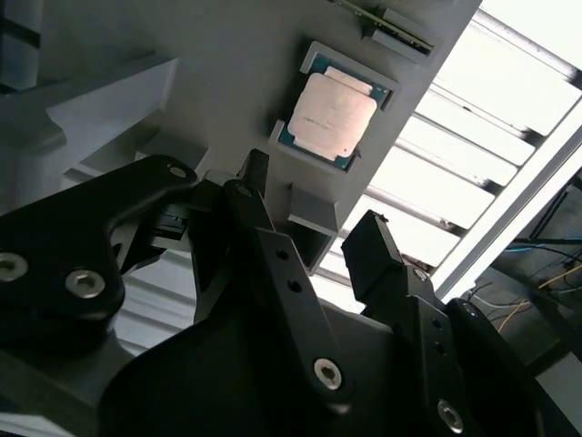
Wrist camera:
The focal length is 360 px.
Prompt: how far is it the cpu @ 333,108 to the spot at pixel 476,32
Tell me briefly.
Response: Around 9 cm.

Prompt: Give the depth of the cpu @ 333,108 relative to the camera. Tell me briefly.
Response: 21 cm, roughly.

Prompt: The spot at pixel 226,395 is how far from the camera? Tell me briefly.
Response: 6 cm from the camera.

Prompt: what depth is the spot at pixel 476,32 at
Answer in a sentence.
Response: It's roughly 20 cm from the lens.

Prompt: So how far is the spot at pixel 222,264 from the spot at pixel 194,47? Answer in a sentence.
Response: It comes to 16 cm.

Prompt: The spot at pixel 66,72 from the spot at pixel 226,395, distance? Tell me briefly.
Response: About 23 cm apart.

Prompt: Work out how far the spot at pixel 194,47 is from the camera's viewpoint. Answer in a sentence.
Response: It's 21 cm away.

